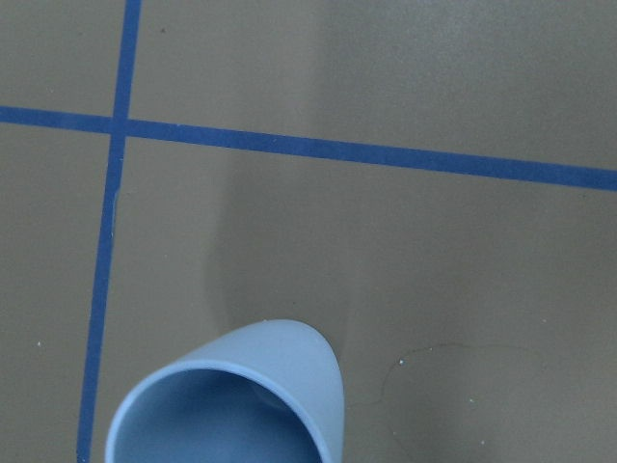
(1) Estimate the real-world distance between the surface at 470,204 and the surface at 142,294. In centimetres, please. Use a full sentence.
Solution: The vector from the surface at 470,204 to the surface at 142,294 has a length of 19.2 cm.
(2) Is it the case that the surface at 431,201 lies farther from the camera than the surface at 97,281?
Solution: no
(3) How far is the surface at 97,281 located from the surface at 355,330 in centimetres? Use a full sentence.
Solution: The surface at 355,330 lies at a distance from the surface at 97,281 of about 15.6 cm.
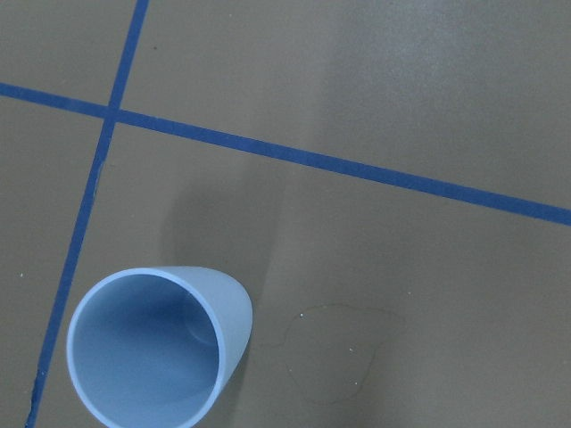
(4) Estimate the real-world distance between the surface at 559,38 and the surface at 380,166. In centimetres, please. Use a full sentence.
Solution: The vector from the surface at 559,38 to the surface at 380,166 has a length of 14.3 cm.
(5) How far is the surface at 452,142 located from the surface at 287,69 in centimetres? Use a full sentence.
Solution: The surface at 287,69 lies at a distance from the surface at 452,142 of about 12.6 cm.
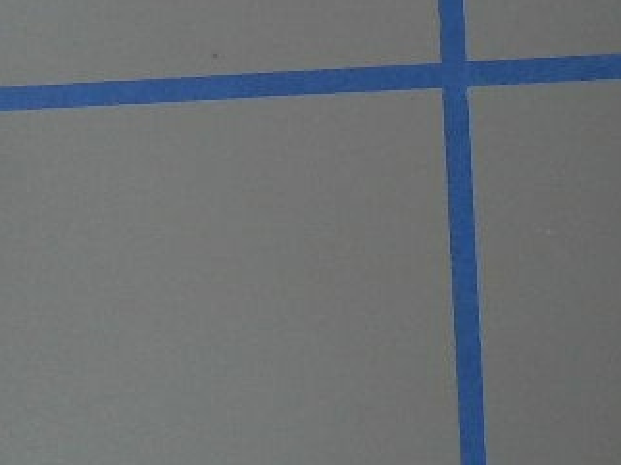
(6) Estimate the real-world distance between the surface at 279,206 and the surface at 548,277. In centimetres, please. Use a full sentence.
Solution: The vector from the surface at 279,206 to the surface at 548,277 has a length of 11.1 cm.
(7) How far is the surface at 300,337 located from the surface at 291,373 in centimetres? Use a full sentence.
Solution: The surface at 291,373 lies at a distance from the surface at 300,337 of about 1.5 cm.
